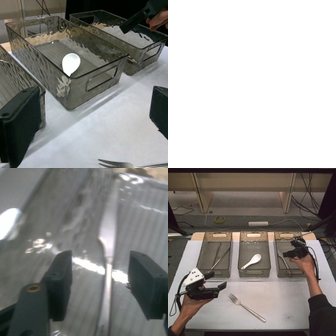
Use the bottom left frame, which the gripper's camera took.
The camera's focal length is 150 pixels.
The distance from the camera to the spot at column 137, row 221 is 20.4 cm.
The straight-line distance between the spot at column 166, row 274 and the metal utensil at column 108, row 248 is 12.4 cm.
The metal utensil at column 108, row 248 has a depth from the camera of 19.4 cm.
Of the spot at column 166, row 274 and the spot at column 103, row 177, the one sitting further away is the spot at column 103, row 177.
